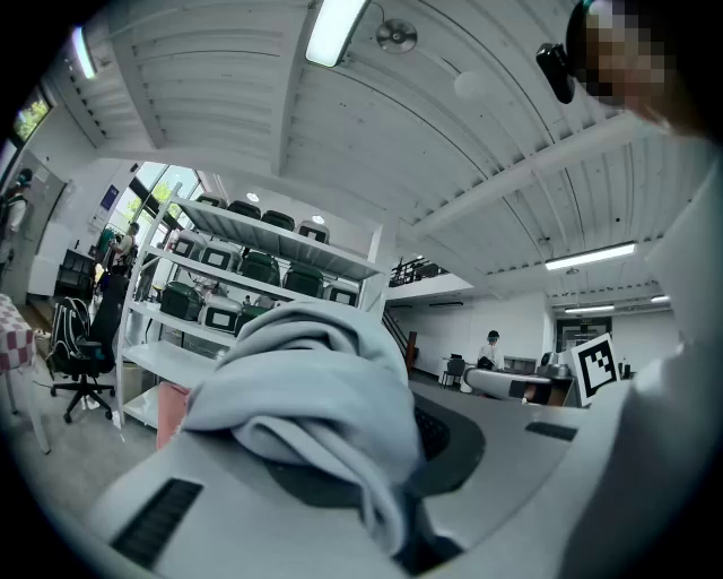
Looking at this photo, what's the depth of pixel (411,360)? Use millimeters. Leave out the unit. 4500
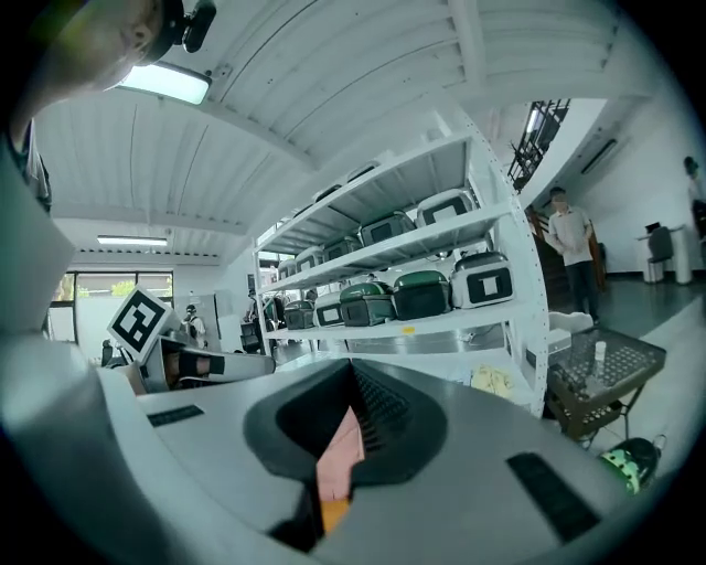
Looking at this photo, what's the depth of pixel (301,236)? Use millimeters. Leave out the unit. 1501
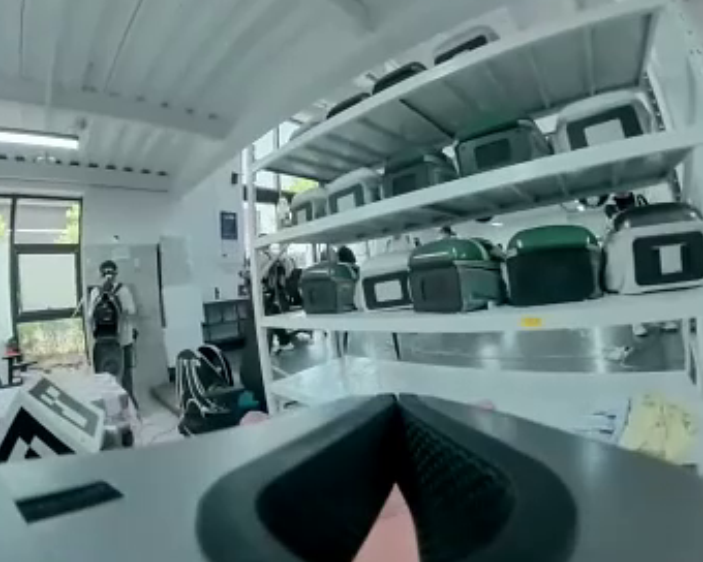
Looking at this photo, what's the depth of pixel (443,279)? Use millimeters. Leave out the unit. 1020
